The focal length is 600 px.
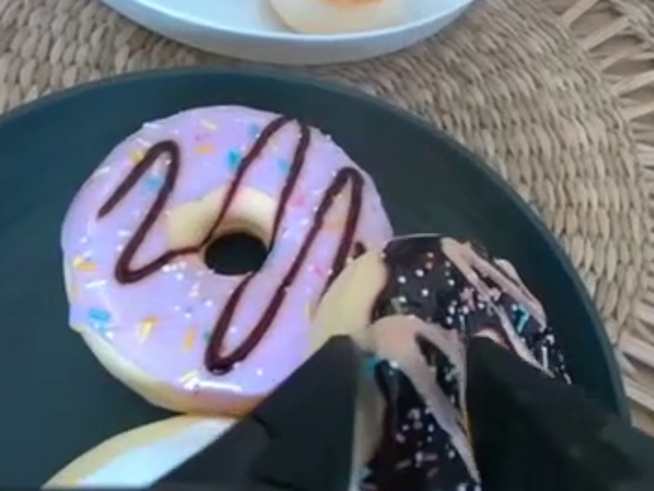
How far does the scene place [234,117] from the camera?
6.49 inches

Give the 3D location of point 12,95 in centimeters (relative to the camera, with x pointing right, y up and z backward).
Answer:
(-10.1, 4.8, -20.3)

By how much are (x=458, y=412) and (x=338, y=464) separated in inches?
1.50

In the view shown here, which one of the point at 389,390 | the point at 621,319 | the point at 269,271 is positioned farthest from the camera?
the point at 621,319

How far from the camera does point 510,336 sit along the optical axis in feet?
0.420

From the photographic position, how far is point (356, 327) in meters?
0.111

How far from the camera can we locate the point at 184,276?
0.471ft

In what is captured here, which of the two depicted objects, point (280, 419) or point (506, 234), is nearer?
point (280, 419)

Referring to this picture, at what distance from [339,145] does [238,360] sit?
0.247 ft

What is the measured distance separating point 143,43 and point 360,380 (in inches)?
6.46

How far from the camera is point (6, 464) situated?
0.146 meters

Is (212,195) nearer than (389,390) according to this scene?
No

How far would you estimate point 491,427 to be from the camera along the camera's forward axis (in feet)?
0.301

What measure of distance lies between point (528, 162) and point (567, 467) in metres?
0.166

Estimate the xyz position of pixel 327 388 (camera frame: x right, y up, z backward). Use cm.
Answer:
(0.0, -1.9, -8.1)

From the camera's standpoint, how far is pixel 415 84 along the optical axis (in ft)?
0.740

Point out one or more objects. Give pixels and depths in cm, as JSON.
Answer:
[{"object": "dark-iced donut", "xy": [447, 382], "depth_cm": 10.5}]

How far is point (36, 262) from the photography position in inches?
6.59
